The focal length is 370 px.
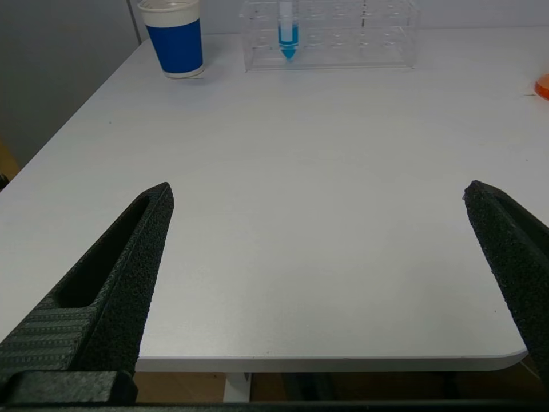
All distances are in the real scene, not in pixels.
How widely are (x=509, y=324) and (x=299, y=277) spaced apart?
0.449ft

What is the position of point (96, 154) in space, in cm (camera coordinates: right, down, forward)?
(-19.0, -5.6, 40.3)

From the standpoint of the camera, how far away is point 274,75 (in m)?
0.531

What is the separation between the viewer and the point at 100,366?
74mm

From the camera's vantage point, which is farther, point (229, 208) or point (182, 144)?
point (182, 144)

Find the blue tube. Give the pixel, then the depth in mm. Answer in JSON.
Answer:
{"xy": [287, 34], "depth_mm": 517}

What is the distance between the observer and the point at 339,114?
0.431 metres

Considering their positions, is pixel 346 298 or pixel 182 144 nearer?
pixel 346 298

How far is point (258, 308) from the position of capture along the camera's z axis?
24.6cm

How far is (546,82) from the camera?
0.428 metres

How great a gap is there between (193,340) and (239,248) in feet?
0.255

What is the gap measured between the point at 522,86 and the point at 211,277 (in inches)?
18.27

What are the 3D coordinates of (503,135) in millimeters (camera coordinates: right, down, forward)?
(244, -75, 378)

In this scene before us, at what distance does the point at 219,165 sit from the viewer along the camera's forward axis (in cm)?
37.1

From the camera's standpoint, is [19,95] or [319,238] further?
[19,95]

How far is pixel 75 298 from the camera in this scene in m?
0.080

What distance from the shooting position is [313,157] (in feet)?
1.214

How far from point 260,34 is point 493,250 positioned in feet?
1.870
